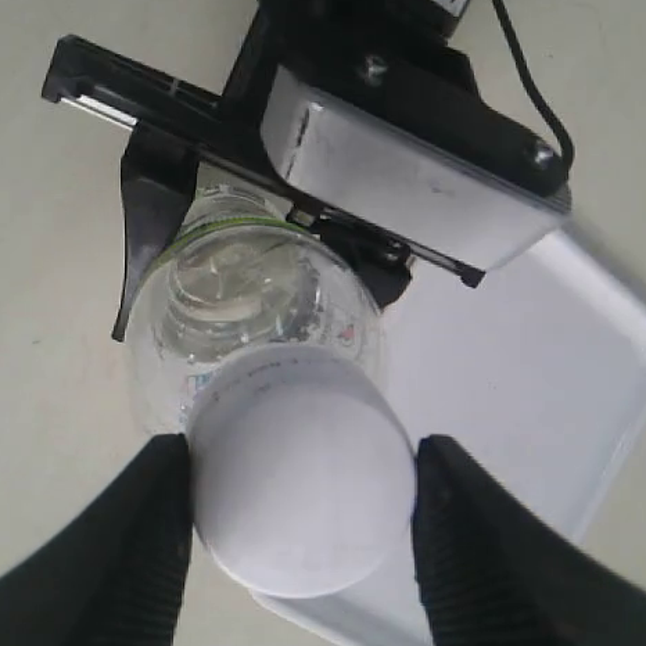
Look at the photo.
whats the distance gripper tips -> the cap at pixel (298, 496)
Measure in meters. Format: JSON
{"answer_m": 0.025}
